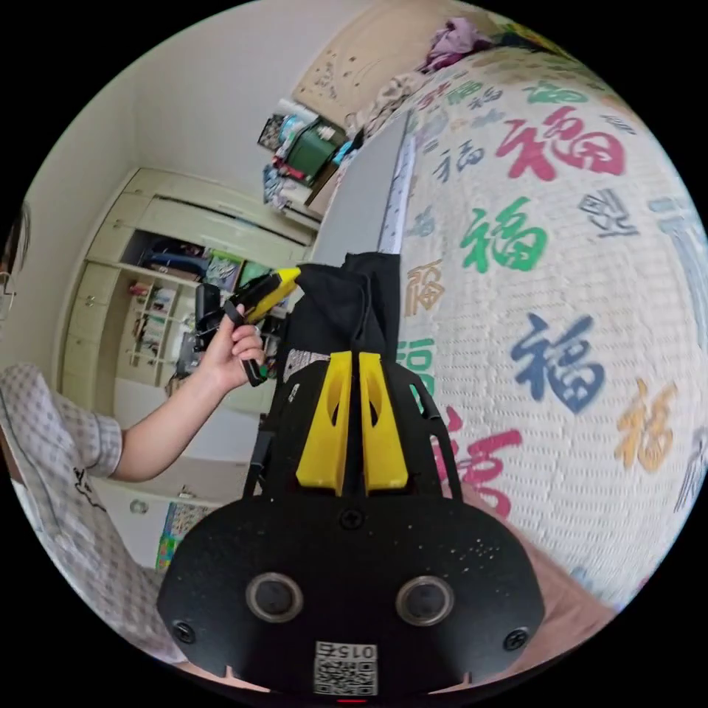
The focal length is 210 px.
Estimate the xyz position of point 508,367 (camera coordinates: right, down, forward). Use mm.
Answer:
(137, 7, 155)

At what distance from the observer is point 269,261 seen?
2.09 metres

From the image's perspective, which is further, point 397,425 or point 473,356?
point 473,356

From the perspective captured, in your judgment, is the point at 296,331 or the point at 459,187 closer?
the point at 459,187

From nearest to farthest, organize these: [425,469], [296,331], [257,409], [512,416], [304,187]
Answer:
[425,469] → [512,416] → [296,331] → [304,187] → [257,409]

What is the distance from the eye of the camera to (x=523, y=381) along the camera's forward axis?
14.2 cm

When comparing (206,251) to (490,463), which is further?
(206,251)

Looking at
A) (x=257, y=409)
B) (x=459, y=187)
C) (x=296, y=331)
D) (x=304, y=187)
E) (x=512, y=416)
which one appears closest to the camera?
(x=512, y=416)

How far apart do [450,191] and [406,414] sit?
356 millimetres

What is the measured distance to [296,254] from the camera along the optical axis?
224.0 centimetres

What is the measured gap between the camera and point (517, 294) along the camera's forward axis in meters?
0.16

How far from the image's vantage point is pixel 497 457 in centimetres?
14.5

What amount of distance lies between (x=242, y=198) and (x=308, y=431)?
109.52 inches

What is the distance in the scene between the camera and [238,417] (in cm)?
235.8

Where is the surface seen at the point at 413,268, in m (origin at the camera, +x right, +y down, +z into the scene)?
(0.088, -0.137, 0.290)

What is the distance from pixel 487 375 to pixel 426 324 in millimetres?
103

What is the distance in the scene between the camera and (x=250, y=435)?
2.48m

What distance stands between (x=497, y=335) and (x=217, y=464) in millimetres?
3207

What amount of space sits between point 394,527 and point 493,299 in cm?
21.4

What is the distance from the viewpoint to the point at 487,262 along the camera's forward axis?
18.7cm

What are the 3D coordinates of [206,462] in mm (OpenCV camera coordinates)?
(-1981, 1378, 2146)

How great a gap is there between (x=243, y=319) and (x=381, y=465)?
297 millimetres

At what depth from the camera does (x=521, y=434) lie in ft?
0.44
